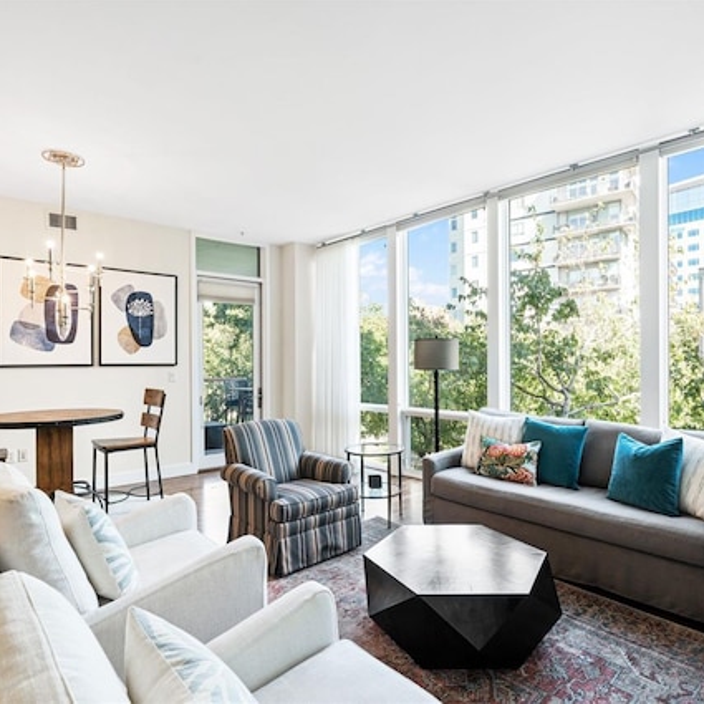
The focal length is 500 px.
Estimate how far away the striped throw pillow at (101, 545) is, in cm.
177.1
